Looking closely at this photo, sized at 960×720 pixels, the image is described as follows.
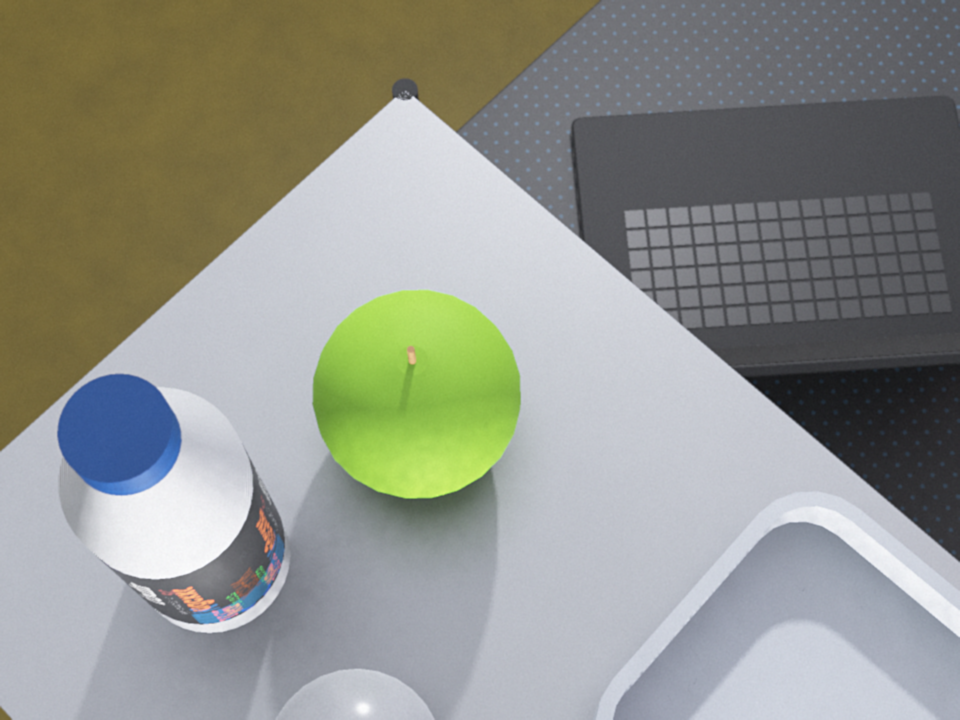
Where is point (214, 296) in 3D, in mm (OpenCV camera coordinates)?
(-100, -24, 565)

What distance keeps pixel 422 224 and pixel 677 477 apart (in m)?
0.137

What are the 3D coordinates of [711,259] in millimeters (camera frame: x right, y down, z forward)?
(196, -85, 1266)

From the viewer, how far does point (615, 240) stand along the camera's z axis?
1.274 meters

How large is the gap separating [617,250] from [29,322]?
3.158 feet

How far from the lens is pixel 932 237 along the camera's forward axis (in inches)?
50.07

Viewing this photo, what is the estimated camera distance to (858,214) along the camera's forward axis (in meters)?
1.281

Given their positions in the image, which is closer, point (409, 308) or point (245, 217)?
point (409, 308)

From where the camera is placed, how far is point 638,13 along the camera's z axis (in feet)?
4.483

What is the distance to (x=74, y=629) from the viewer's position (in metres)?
0.521

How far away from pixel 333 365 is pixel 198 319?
90 millimetres

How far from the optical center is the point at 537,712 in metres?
0.510

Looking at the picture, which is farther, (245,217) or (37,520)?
(245,217)

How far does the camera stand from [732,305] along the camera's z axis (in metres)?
1.253

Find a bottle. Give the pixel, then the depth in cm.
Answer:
[170,502], 40.9 cm

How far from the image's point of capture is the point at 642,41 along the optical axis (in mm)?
1356

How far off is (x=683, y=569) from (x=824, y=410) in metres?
0.737

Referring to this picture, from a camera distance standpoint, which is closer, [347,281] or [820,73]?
[347,281]
